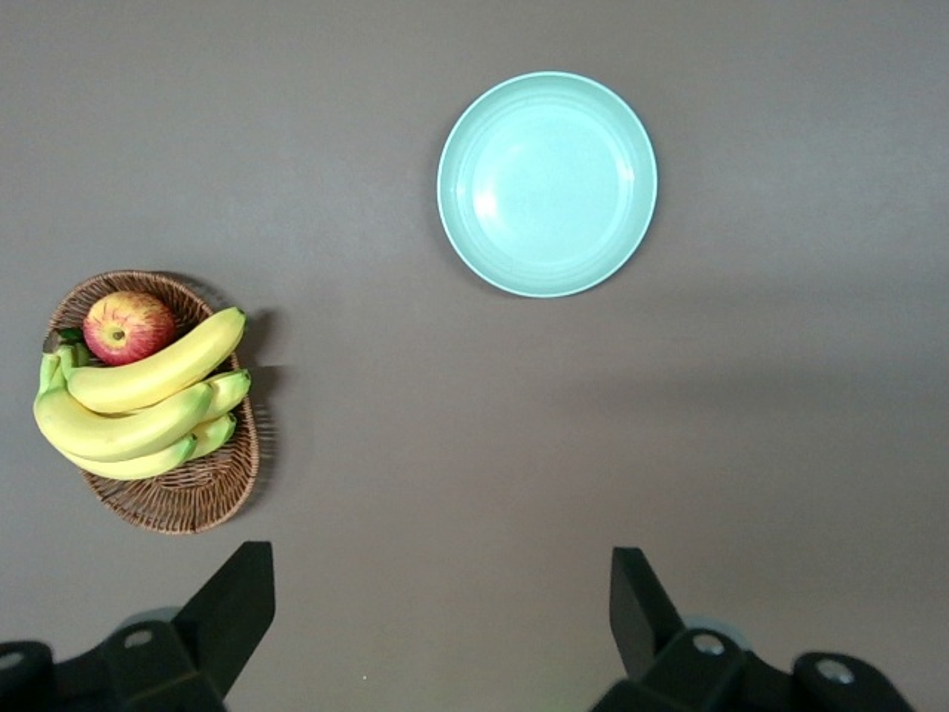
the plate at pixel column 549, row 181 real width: 7.8 inches.
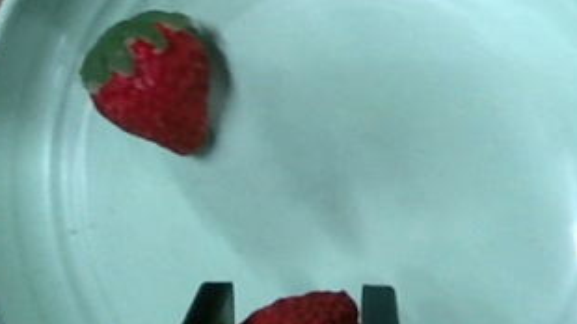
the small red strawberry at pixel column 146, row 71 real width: 1.2 inches.
